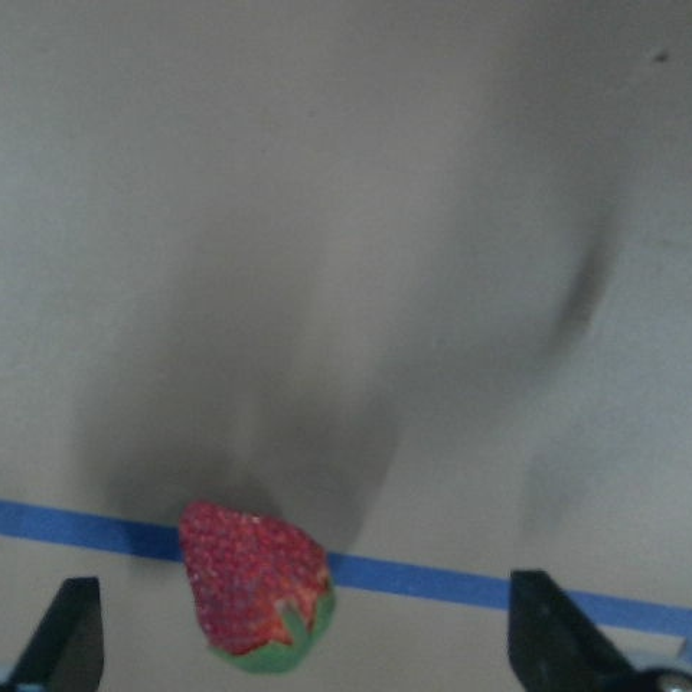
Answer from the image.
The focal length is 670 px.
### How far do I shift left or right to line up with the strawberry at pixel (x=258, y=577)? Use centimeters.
1.0 cm left.

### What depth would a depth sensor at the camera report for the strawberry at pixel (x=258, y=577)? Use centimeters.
13.9 cm.

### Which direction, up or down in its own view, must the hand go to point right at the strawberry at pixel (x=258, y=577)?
Up.

